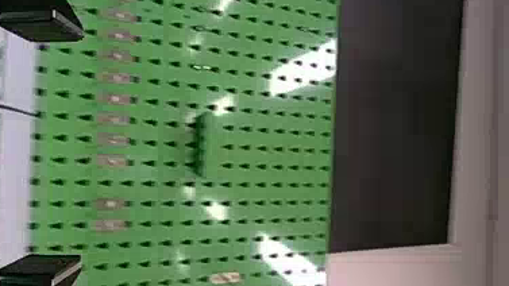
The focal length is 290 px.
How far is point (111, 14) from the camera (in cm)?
68.5
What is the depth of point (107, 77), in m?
0.683
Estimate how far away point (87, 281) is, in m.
0.673
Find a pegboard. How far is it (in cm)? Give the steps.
Pixel: (181, 136)
Opposite edges: (35, 145), (330, 145)
Apparent span = 330 - 35 = 295 px
Real span: about 76.0 cm
Depth = focal length * real span / apparent span = 290 * 76.0 / 295 = 74.7 cm
